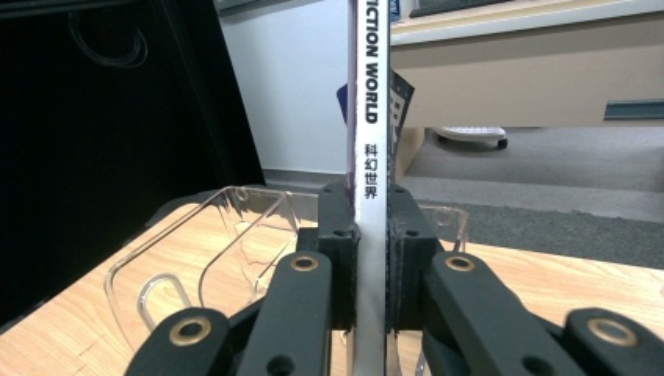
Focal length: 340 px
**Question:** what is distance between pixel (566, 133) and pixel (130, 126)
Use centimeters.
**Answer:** about 214.2 cm

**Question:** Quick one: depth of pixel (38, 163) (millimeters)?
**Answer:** about 1195 mm

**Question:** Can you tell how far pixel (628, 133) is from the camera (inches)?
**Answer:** about 66.0 in

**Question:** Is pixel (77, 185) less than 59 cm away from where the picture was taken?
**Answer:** no

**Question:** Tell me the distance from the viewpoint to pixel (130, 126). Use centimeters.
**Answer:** about 146.1 cm

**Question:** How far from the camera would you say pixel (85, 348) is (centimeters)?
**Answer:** about 38.7 cm

